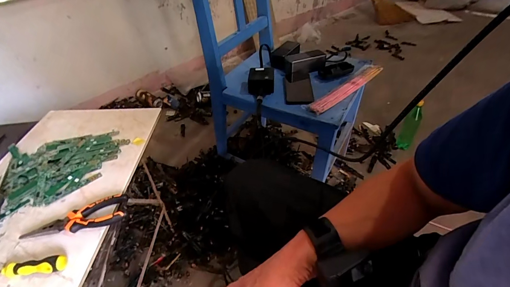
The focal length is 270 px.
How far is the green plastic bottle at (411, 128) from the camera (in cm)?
103.1
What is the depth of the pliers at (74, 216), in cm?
44.6
